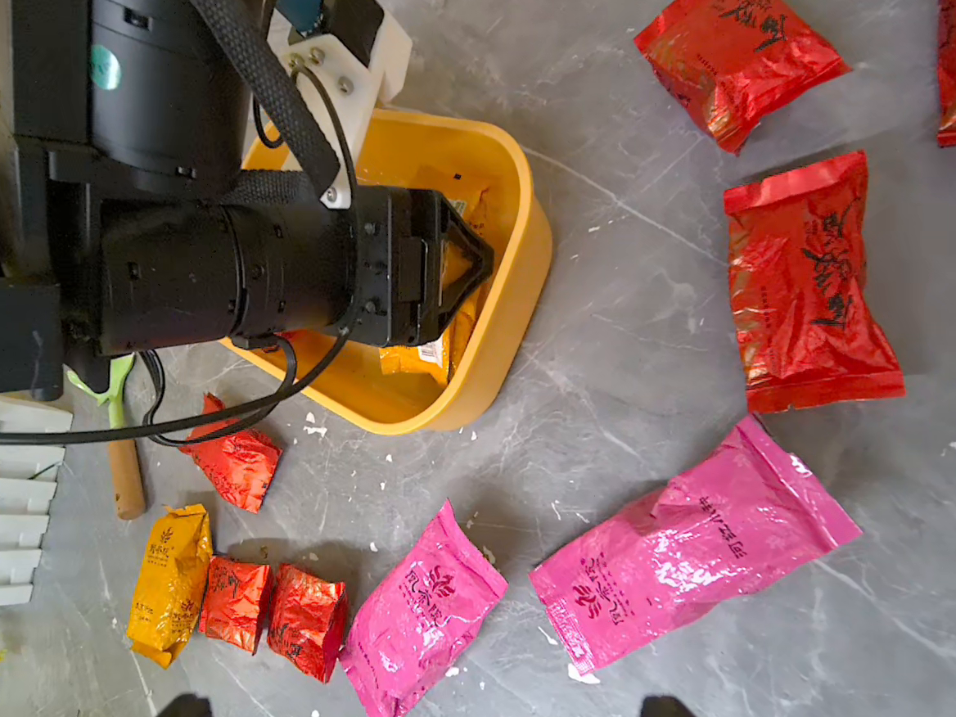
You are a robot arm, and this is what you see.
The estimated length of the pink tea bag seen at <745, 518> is 13.4 centimeters.
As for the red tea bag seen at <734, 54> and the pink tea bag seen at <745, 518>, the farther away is the red tea bag.
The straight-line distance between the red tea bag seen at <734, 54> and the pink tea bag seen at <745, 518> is 20.1 centimeters.
